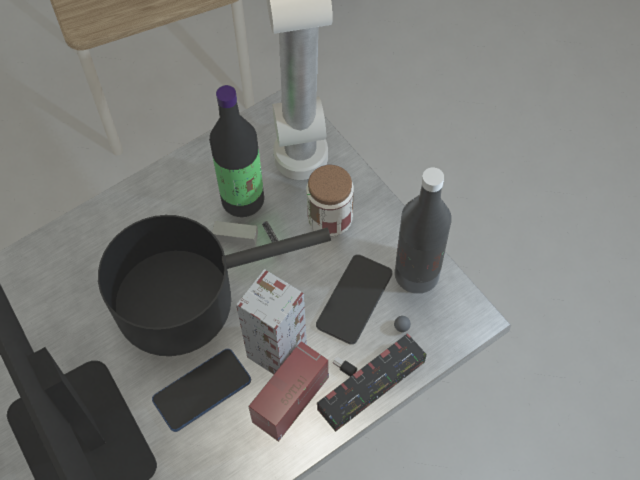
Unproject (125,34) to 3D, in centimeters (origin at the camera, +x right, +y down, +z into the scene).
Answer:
(-44.8, -47.3, 222.0)

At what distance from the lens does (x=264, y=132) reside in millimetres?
1761

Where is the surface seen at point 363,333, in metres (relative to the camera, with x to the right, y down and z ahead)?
(0.071, 0.152, 1.567)

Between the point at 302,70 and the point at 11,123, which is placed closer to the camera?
the point at 302,70

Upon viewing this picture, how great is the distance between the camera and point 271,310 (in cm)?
136.7

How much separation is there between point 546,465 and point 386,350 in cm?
84.6

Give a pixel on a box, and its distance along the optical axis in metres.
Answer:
(371, 382), 1.488 metres

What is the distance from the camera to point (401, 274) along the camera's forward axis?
1.570 meters

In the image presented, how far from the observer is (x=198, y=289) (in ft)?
5.264

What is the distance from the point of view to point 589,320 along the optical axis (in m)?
2.345

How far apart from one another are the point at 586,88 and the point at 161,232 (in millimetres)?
1541

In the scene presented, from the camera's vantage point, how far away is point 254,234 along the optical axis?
163.1 cm

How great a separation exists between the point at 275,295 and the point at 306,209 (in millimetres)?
333

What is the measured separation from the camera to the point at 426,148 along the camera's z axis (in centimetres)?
259.3

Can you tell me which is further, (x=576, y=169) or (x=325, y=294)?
(x=576, y=169)

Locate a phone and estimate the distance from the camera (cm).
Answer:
(354, 299), 158.7 cm

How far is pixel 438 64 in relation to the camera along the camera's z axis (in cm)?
273.0

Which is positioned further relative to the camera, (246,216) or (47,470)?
(246,216)

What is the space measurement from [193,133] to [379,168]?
1.693ft
